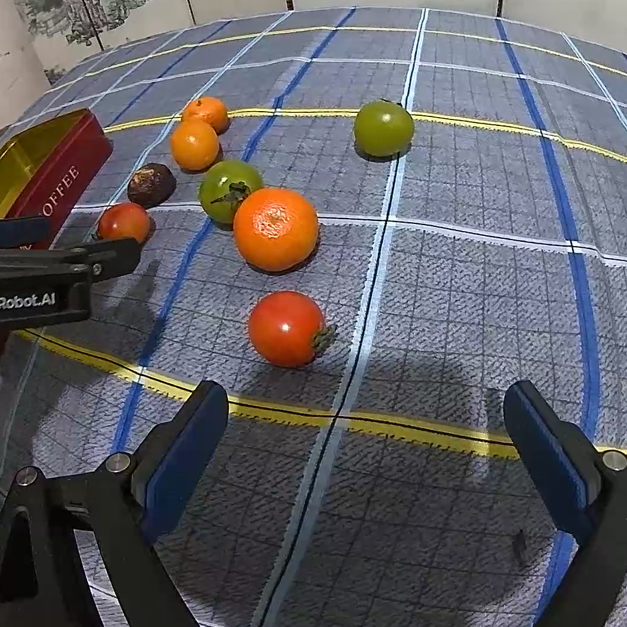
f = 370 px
The red-orange tomato near x=289, y=334 is roughly 3.0 cm across.
The dark brown fruit near x=150, y=188 lies at roughly 20.8 cm from the camera.
The red-orange tomato near x=289, y=334 sits 13.9 cm from the camera.
